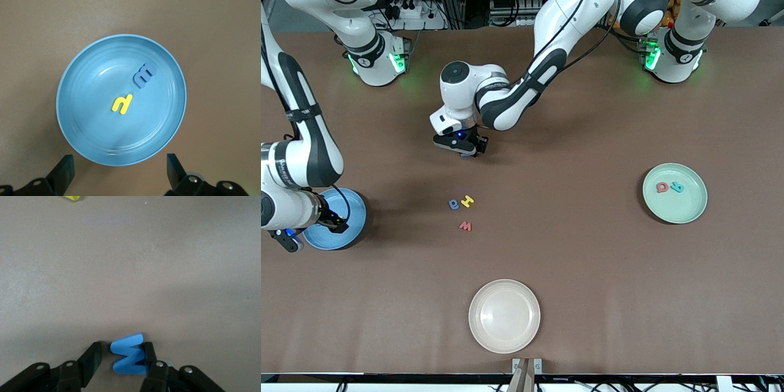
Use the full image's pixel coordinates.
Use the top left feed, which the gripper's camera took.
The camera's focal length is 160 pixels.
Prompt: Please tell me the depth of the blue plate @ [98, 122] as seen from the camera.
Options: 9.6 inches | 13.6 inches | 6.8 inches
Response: 9.6 inches

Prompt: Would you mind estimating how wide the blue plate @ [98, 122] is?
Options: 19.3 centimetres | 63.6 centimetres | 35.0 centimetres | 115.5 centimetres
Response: 19.3 centimetres

